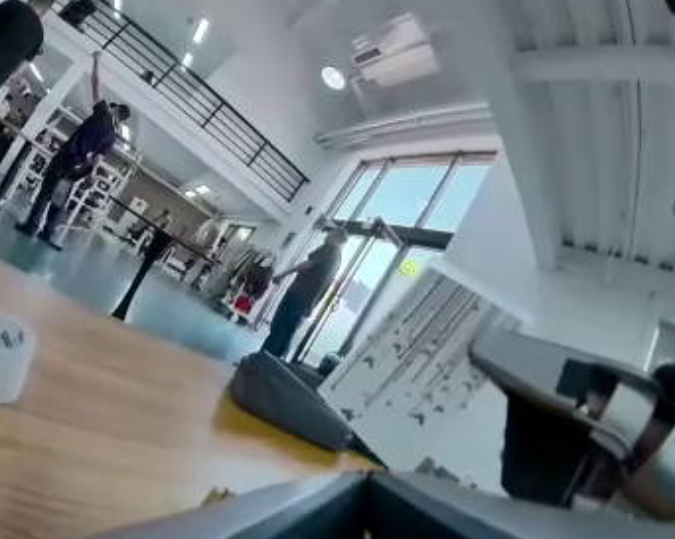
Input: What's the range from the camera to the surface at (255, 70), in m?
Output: 5.132
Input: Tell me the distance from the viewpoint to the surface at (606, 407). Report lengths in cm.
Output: 9.9
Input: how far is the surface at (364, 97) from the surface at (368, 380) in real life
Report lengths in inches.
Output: 238.5
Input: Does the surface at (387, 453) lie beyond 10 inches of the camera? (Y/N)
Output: N.
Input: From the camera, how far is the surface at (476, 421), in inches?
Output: 84.9
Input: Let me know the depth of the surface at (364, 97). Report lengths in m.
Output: 5.283
